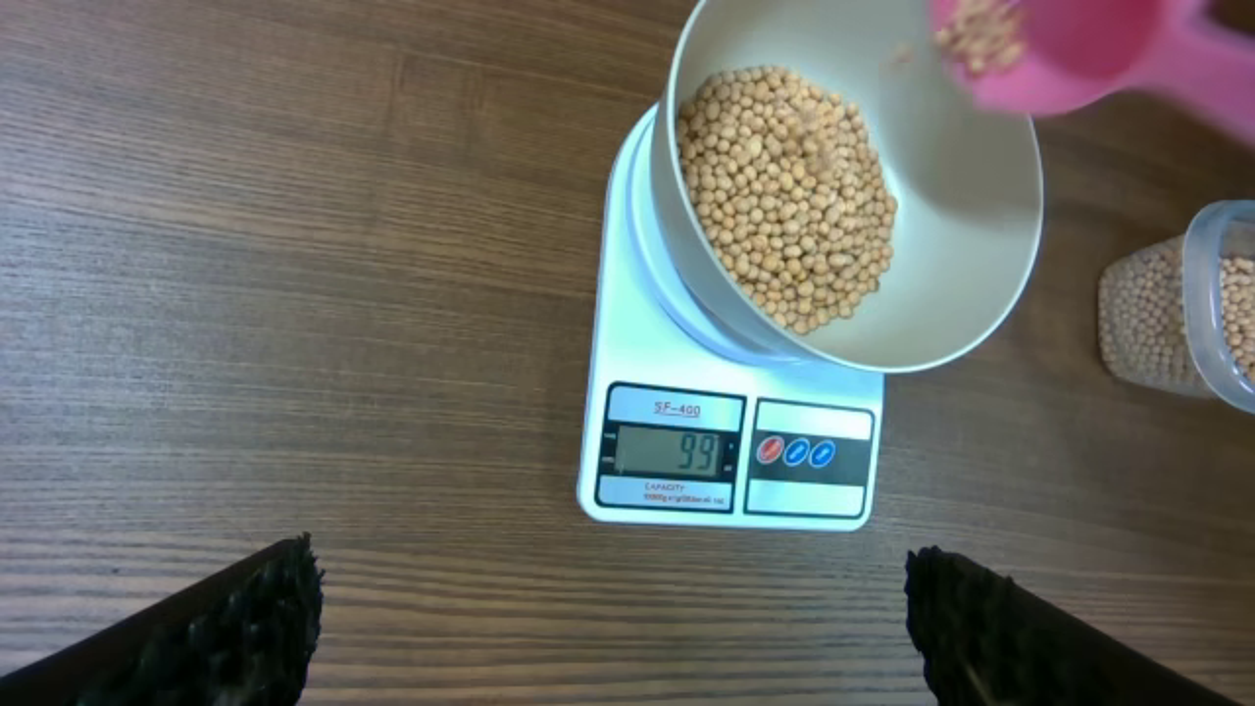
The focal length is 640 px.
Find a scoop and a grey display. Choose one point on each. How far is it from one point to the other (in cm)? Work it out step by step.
Scoop: at (1108, 46), depth ≈ 18.3 cm
Grey display: at (677, 452), depth ≈ 28.9 cm
Difference across the image ≈ 17.8 cm
Depth difference = 28.9 − 18.3 = 10.6 cm
Distance = √(difference across the image² + depth difference²) = √(17.8² + 10.6²) = 20.7 cm
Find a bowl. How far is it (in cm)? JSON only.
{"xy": [961, 159], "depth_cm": 28.7}
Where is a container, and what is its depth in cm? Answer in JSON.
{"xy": [1179, 287], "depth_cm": 34.4}
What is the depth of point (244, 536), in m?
0.249
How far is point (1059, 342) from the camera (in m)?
0.393
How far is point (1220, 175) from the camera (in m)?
0.461
